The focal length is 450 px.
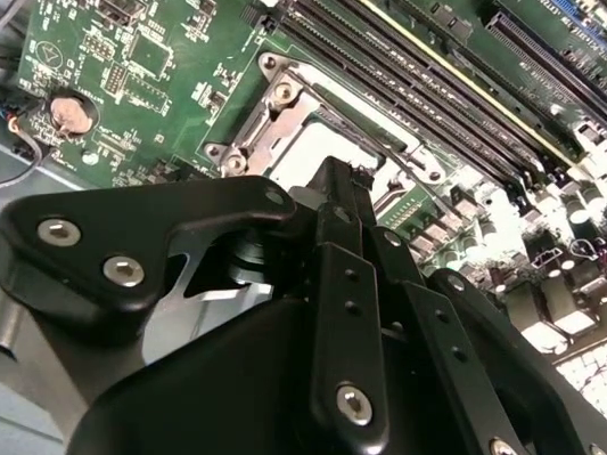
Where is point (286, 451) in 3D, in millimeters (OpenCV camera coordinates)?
(-2, 30, 62)

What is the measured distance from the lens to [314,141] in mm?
205

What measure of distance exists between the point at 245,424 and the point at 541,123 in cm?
17.1

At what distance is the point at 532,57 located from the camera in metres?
0.164

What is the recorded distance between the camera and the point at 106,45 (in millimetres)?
196

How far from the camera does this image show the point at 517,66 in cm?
17.8

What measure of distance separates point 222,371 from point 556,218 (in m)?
0.211

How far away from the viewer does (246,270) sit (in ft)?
0.362

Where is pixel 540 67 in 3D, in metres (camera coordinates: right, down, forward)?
(0.090, -0.061, 0.167)

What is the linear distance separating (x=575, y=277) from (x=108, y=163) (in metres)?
0.257

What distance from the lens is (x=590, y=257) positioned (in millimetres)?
214

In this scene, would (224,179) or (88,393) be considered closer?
(88,393)

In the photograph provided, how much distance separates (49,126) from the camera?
0.753ft

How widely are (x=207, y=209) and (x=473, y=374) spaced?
0.060m

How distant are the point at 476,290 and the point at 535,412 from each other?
0.118ft

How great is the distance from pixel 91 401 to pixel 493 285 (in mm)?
240

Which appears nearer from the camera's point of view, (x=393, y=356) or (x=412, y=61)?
(x=393, y=356)

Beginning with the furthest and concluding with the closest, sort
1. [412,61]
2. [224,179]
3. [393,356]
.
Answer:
[412,61] > [224,179] > [393,356]

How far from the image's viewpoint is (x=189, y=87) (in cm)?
20.4

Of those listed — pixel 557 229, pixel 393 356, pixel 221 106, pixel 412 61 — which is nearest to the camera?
pixel 393 356

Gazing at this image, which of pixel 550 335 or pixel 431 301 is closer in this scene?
pixel 431 301

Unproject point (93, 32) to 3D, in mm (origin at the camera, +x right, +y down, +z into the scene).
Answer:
(-92, -85, 193)

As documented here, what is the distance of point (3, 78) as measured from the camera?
0.233 metres
